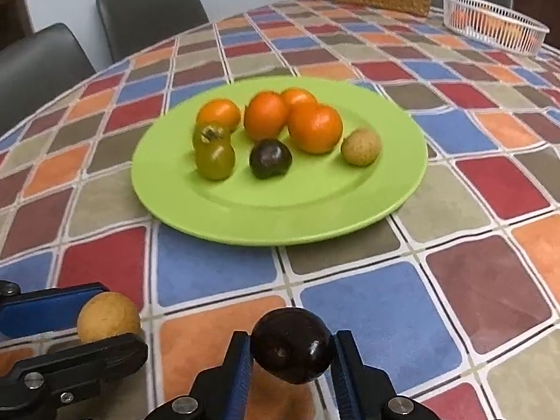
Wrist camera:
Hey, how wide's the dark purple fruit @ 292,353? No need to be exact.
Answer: 3 cm
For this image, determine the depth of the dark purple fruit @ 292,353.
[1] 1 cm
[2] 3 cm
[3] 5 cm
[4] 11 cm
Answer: [4]
